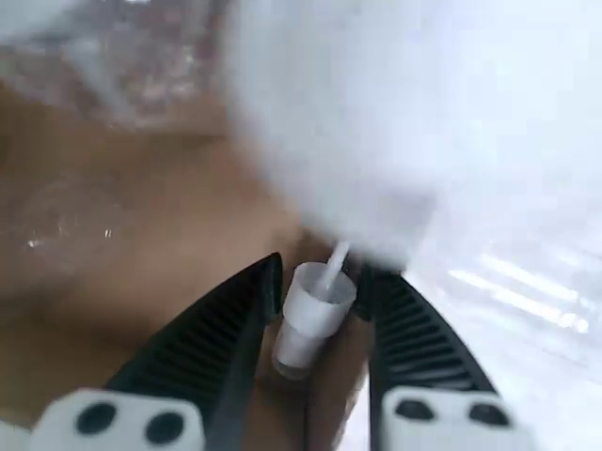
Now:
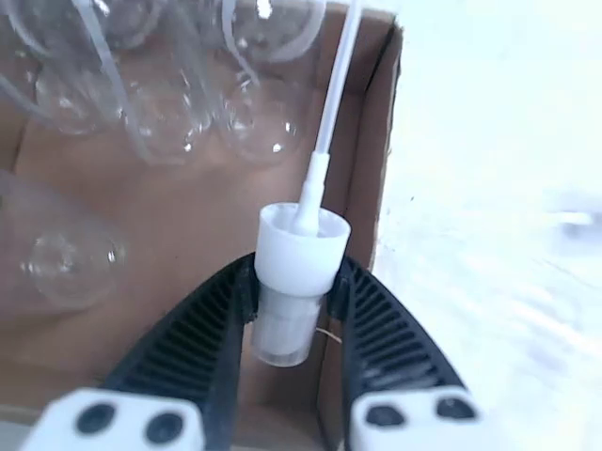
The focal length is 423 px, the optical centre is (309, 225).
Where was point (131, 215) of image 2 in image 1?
[151, 205]
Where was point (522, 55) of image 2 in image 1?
out of view
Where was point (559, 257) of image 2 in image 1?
out of view
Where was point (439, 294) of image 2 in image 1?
[510, 282]
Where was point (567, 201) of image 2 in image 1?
out of view
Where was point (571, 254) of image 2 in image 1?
out of view
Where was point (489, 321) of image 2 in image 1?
[564, 310]
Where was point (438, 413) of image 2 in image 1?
on the gripper
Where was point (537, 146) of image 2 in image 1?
out of view
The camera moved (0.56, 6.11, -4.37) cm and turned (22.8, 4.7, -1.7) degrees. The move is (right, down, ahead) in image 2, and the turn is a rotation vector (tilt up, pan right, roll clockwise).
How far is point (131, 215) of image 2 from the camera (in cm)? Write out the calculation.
In image 1: (151, 205)
Lens distortion: small
With the camera's turn undone = (151, 205) rotated by (-22.8, -4.7, 1.7) degrees = (96, 376)
Shift in y = 376 - 215 = 161 px
Pixels from centre = 376 - 225 = 151 px
Depth = (focal length * move down - pixels from centre * move ahead) / shift = (423 * 6.11 - 151 * (-4.37)) / 161 = (2584.53 - (-659.87)) / 161 = 3244.4 / 161 = 20.2 cm
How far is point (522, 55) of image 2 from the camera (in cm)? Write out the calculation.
In image 1: out of view, so can't triangulate
Estimated depth ~ 23.5 cm
